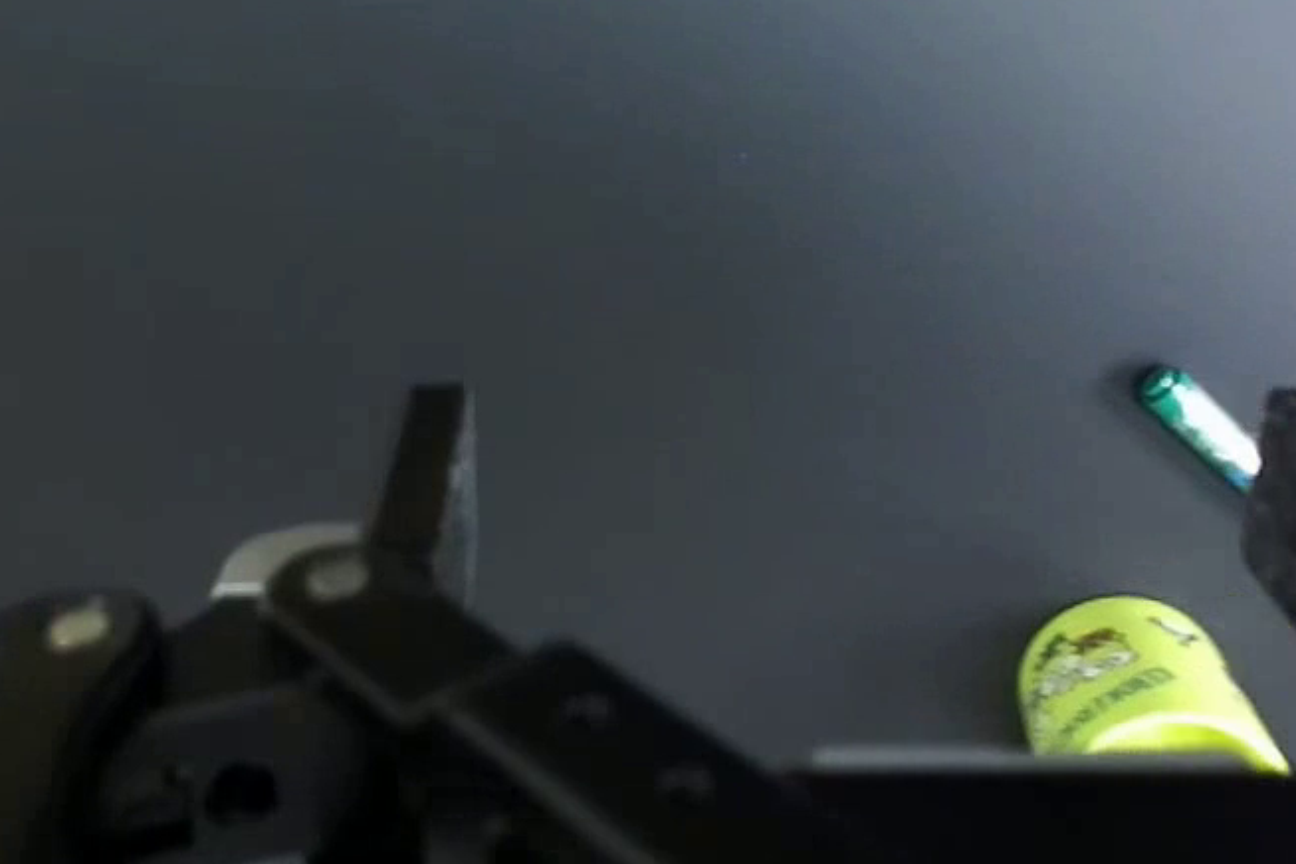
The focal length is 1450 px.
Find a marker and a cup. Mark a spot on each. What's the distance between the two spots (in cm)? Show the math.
Marker: pixel (1201, 423), depth ≈ 57.3 cm
Cup: pixel (1134, 680), depth ≈ 54.8 cm
Offset across the image ≈ 10.1 cm
Depth offset = 57.3 - 54.8 = 2.5 cm
Total distance = sqrt(offset across the image^2 + depth offset^2) = sqrt(10.1^2 + 2.5^2) = 10.4 cm
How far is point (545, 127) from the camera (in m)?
0.603
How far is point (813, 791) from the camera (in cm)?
9.8
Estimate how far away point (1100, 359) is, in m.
0.593
